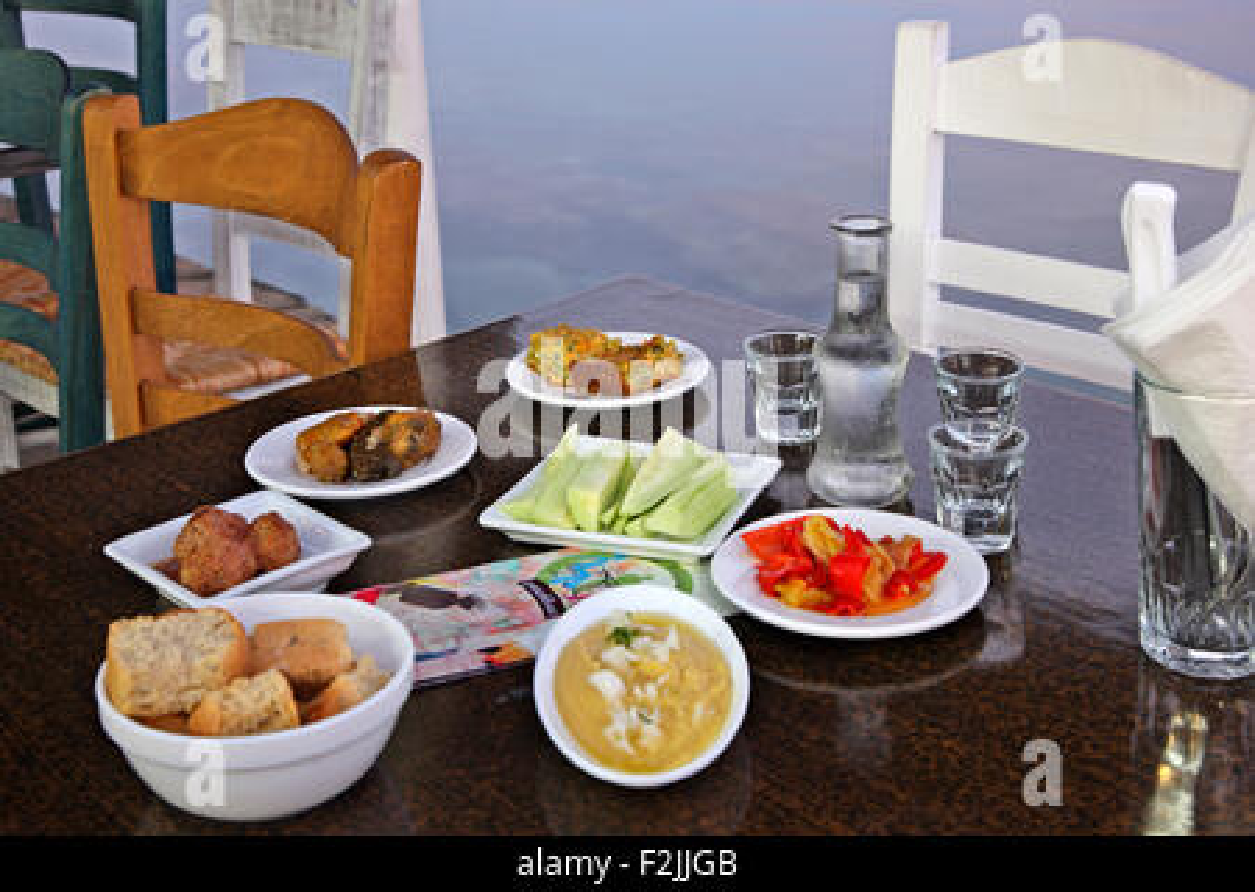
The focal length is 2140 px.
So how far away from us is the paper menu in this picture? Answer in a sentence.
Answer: Its depth is about 113.5cm.
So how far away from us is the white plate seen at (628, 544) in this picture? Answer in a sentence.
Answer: Its depth is about 119.3cm.
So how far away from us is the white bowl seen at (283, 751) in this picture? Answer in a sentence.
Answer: Its depth is about 94.6cm.
